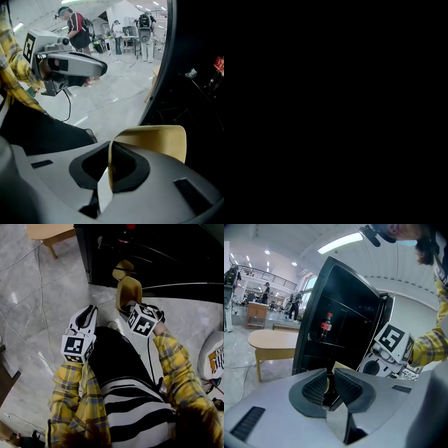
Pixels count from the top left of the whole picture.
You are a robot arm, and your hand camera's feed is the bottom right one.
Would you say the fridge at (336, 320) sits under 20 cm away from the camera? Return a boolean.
false
